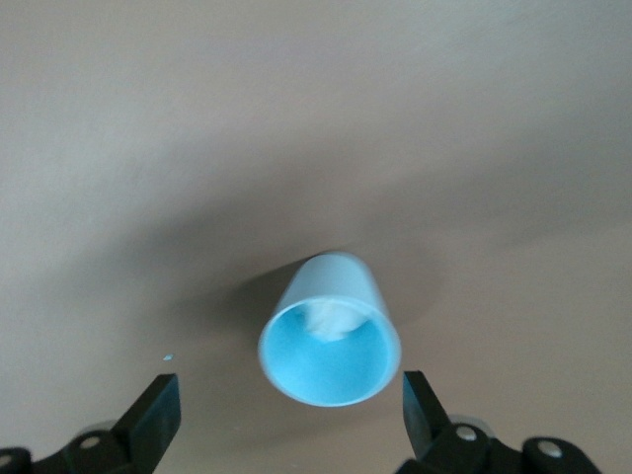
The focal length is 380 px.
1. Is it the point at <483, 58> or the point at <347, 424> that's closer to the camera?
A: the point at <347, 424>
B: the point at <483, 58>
B
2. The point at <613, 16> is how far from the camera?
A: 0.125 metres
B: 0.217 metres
B
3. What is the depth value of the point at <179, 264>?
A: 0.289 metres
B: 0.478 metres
A
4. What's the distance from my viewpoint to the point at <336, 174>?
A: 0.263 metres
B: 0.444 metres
A
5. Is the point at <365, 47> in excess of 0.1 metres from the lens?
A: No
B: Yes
B
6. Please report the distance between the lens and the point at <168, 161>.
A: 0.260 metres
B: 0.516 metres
A
